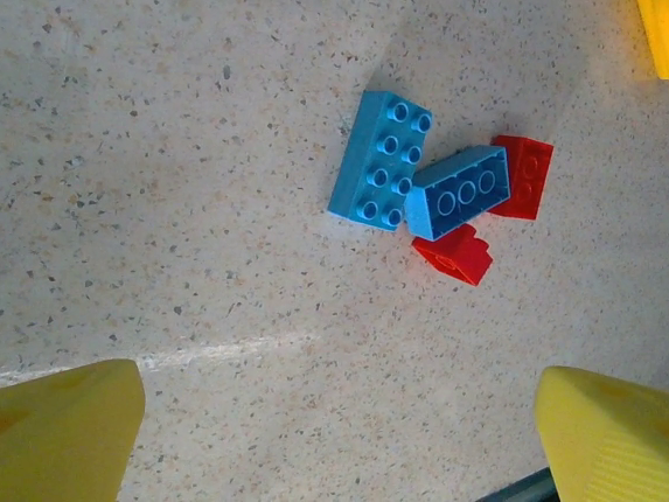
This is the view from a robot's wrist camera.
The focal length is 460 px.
depth reading for the blue lego located at <390, 129> - 216 mm
the blue lego located at <390, 129> breadth - 35 mm
the blue lego located at <390, 129> span - 61 mm
